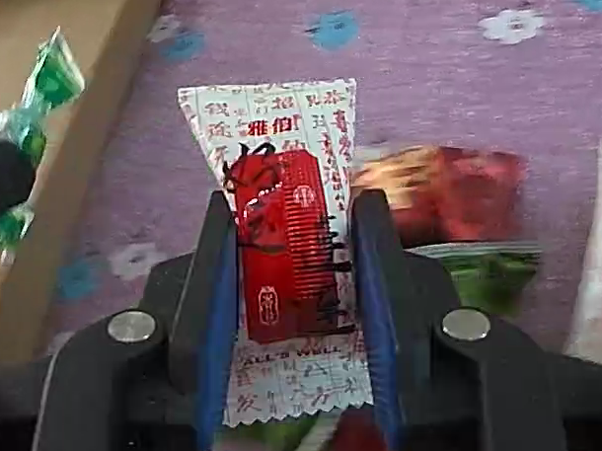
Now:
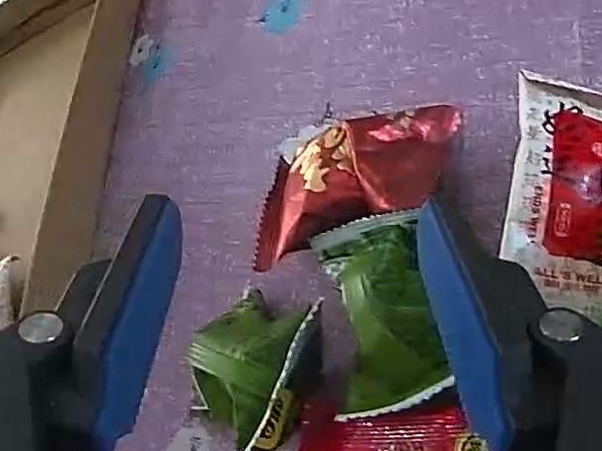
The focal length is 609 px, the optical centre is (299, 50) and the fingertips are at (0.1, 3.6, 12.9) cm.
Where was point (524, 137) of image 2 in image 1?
out of view
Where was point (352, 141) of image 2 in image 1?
[440, 168]
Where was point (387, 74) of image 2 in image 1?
[448, 114]
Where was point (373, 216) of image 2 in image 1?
[452, 243]
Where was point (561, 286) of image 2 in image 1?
out of view
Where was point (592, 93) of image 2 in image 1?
out of view
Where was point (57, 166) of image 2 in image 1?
[71, 124]
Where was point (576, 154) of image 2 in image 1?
out of view
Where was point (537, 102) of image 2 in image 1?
out of view
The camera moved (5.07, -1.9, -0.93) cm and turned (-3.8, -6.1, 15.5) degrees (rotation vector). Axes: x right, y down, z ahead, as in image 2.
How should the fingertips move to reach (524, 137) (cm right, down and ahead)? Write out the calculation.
Match in image 1: out of view, so can't triangulate
Depth ≈ 15.6 cm
Right of the camera ≈ 6.1 cm
Down from the camera ≈ 2.4 cm
From the fingertips = (right, down, depth) - fingertips = (6.1, 2.4, 15.6) - (0.1, 3.6, 12.9) = (6.0, -1.2, 2.7) cm
Between the fingers? no
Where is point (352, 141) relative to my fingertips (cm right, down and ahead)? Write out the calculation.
Match in image 1: (440, 168)
Lens distortion: small
With the camera's turn undone = (440, 168) rotated by (3.8, 6.1, -15.5) degrees = (530, 79)
Disparity in x = 530 - 352 = 178 px
Pixels from centre = 530 - 299 = 231 px
Depth = (focal length × move right - pixels from centre × move ahead) / disparity = (609 × 5.07 - 231 × (-0.93)) / 178 = (3087.63 - (-214.83)) / 178 = 3302.46 / 178 = 18.6 cm
Right of the camera = (x - centre x) × depth / focal length = (352 - 299) × 18.6 / 609 = 1.6 cm
Down from the camera = (y - centre y) × depth / focal length = (141 - 50) × 18.6 / 609 = 2.8 cm
From the fingertips = (right, down, depth) - fingertips = (1.6, 2.8, 18.6) - (0.1, 3.6, 12.9) = (1.5, -0.8, 5.7) cm
Between the fingers? no
